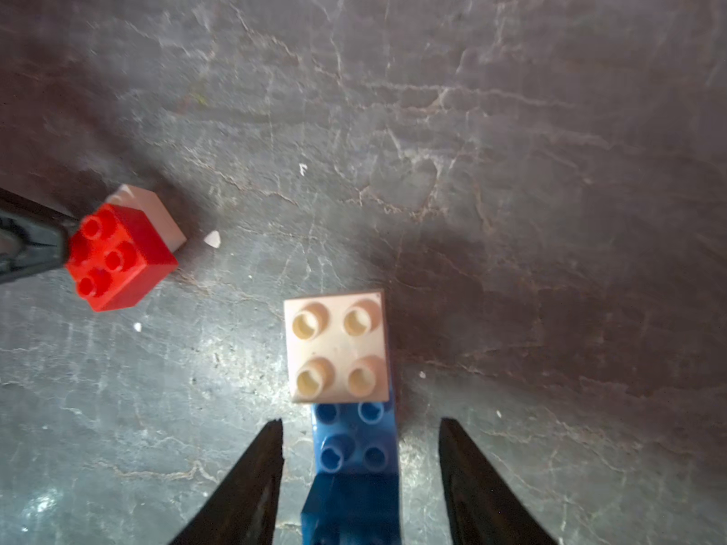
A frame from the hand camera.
which one closer to camera, the grey table near (540, 164) or the white brick near (336, 346)? white brick
Where along the depth axis is pixel (430, 506), counting from the camera? Measure in cm. A rough figure will do. 15
Give me the depth of pixel (89, 44). Measure in cm. A rough figure will do. 17
what depth is pixel (39, 77) at
Measure in cm. A rough figure will do. 17
